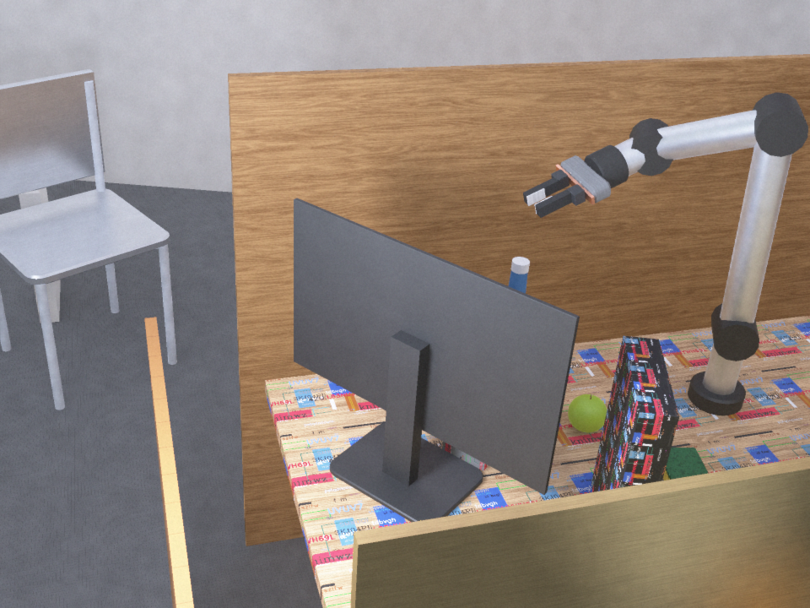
depth of the monitor at (428, 363)	1.47 m.
additional distance the point at (377, 401) beyond the box at (637, 419)	0.27 m.
the point at (526, 397) distance from lens	1.37 m.
3D distance between the monitor at (428, 363) and the box at (637, 419)	0.33 m.
the point at (513, 460) range from camera	1.44 m.
which farther the point at (434, 442) vs the point at (224, 399)	The point at (224, 399).
the point at (521, 386) z distance from camera	1.37 m.
depth of the point at (487, 187)	2.09 m.
